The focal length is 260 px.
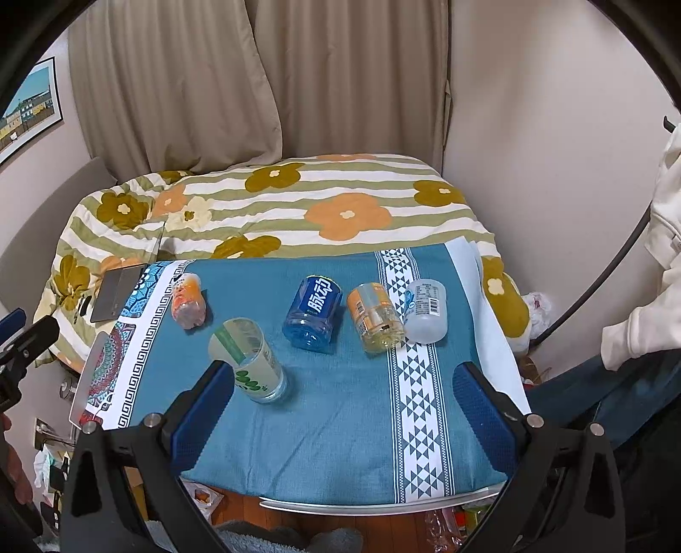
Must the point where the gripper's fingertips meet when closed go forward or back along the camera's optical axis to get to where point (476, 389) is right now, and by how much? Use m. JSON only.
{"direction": "back", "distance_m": 0.044}

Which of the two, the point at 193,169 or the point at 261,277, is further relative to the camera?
the point at 193,169

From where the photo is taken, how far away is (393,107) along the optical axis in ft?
3.726

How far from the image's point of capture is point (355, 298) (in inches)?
13.77

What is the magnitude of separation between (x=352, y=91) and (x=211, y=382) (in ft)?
4.752

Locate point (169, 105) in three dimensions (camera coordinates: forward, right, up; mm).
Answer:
(931, -953, 1025)

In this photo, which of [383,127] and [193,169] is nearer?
[383,127]

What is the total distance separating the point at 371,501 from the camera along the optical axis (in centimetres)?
22.0

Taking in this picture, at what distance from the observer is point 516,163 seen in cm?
69.7

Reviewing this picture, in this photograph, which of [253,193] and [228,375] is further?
[253,193]

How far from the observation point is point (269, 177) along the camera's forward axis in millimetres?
1064

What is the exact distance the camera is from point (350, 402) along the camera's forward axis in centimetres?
30.6

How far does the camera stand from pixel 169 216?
975 millimetres

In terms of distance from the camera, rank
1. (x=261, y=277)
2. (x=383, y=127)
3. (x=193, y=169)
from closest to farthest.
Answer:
1. (x=261, y=277)
2. (x=383, y=127)
3. (x=193, y=169)

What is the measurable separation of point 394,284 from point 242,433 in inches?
12.73

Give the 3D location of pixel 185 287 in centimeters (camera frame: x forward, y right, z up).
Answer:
(36.7, -25.0, 0.4)

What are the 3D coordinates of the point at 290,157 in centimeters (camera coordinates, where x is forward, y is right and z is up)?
(133.5, -29.1, 75.5)

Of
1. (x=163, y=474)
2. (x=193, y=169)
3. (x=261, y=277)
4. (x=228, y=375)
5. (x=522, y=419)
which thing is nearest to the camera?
(x=163, y=474)

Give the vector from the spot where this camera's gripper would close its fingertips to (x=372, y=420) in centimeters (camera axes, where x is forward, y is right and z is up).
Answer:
(15.9, 3.7, -12.2)

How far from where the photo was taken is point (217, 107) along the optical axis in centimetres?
100.6

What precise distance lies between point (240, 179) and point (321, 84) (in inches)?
25.82

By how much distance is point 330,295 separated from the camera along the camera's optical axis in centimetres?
35.0

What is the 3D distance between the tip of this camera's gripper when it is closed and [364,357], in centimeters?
22.6

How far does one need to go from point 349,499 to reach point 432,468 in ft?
0.334

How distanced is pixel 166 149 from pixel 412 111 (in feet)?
4.736

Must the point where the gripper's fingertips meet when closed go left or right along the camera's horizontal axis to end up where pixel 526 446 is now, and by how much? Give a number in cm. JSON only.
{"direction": "right", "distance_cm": 5.5}

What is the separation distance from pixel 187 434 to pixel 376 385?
0.928 ft
